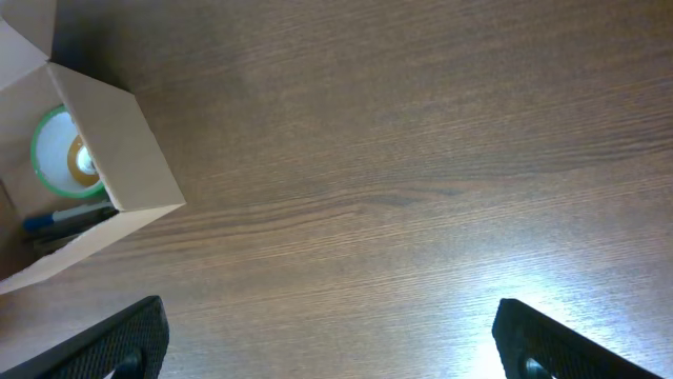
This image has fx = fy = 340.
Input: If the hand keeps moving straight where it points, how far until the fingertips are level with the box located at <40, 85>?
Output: 0.233 meters more.
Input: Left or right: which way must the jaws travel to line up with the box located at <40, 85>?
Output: For the box located at <40, 85>, it's left.
